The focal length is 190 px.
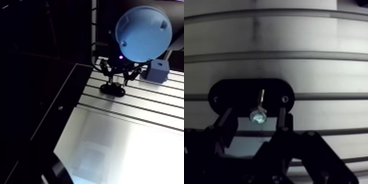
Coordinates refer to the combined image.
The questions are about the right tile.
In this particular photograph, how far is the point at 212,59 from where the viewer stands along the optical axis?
0.222m

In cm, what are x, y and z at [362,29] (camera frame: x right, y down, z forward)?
(10.2, -7.6, 20.0)

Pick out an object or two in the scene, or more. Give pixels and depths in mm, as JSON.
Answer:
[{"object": "bolt", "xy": [257, 117], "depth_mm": 177}]

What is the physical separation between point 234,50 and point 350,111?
0.163 metres

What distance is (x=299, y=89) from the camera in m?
0.223

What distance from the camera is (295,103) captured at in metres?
0.227

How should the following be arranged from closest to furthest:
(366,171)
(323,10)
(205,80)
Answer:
(323,10) < (205,80) < (366,171)

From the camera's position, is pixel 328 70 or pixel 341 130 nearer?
pixel 328 70

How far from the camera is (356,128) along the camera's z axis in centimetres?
24.1

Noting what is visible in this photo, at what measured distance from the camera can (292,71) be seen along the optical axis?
21.8cm

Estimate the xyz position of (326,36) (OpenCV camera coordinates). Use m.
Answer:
(0.058, -0.064, 0.205)

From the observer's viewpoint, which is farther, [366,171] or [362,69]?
[366,171]

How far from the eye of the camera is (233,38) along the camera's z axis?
0.210 m

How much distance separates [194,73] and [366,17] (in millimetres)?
226

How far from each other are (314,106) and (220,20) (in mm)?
156

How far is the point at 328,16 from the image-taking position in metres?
0.203

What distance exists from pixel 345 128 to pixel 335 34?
12.2 cm

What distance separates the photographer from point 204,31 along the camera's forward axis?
0.208 metres
